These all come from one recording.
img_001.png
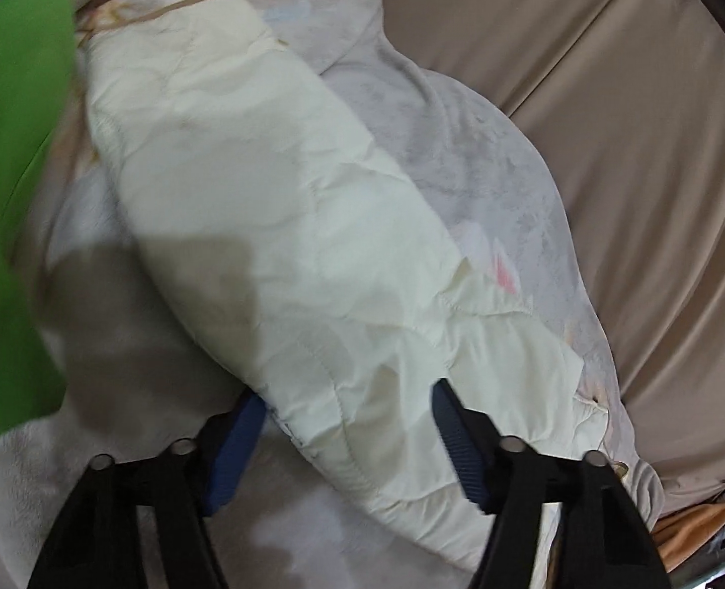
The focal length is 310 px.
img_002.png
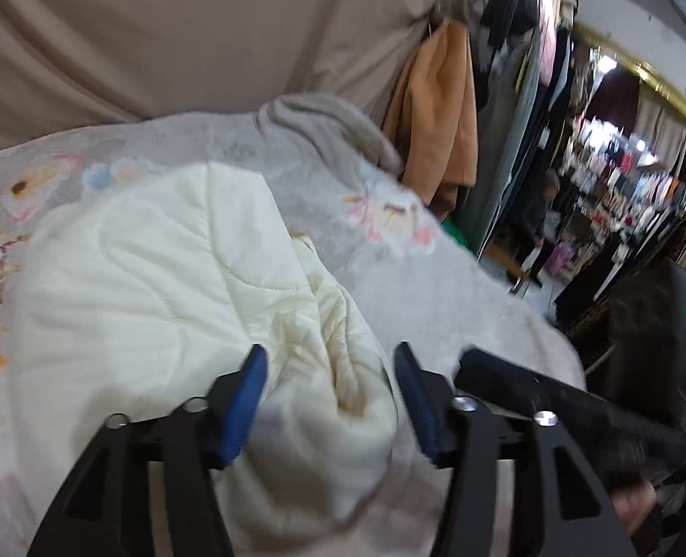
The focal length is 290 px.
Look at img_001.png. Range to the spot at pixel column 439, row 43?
The depth is 30.7 centimeters.
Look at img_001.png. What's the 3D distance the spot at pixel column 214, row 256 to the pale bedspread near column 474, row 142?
Just about 28.2 centimeters.
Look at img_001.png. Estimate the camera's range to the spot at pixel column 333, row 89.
Close to 21.2 centimeters.
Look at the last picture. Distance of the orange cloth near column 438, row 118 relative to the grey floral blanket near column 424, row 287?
It comes to 46.7 centimeters.
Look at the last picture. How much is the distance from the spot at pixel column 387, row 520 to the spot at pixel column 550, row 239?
Around 363.6 centimeters, point to point.
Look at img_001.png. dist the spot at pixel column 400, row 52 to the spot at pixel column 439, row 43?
Somewhere around 5.8 centimeters.
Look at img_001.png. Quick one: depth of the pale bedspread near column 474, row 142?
Roughly 27.8 centimeters.
